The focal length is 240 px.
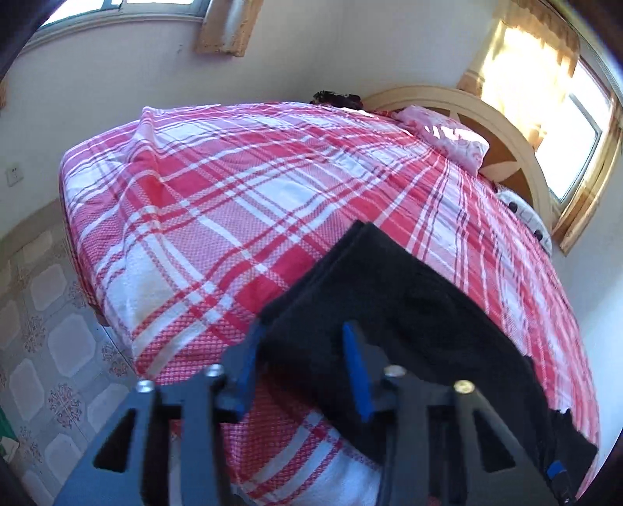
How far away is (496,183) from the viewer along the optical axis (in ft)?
4.079

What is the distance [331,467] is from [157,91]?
1361 mm

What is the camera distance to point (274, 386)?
107 millimetres

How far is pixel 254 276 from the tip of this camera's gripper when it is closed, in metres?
0.045

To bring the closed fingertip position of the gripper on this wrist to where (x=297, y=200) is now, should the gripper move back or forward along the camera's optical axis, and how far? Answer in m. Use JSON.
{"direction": "forward", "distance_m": 0.081}

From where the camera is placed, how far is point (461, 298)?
157 millimetres

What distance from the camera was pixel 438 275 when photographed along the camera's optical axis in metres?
0.163

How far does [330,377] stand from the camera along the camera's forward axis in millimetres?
102

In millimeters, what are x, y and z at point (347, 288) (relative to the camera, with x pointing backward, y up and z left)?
(-135, -13, -24)

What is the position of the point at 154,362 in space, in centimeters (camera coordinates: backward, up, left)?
(-9.7, -5.0, 7.7)

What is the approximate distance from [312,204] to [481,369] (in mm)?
205

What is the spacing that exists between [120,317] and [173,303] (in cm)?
3.6

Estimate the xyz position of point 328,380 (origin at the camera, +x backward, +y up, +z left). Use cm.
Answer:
(-10.1, -5.3, -1.1)

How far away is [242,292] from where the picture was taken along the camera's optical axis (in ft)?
0.449

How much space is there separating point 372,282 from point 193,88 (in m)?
1.361

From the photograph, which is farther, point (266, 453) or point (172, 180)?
point (172, 180)

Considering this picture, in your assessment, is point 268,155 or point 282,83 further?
point 282,83

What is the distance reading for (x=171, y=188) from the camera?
17.1 cm

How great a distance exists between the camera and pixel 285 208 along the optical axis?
20.0 centimetres

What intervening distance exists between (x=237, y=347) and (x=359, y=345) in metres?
0.051

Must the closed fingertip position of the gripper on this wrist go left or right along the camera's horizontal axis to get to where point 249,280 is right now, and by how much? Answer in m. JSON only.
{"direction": "left", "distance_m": 0.034}

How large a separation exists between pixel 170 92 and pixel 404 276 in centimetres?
131.7

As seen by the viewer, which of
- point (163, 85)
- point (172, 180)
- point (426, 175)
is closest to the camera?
point (172, 180)

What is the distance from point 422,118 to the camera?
101.5cm

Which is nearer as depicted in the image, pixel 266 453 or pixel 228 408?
pixel 228 408

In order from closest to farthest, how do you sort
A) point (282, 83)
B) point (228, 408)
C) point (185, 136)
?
point (228, 408), point (185, 136), point (282, 83)

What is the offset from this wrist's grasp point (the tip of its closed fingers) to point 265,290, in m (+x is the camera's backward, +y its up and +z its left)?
(-0.014, 0.020, 0.024)
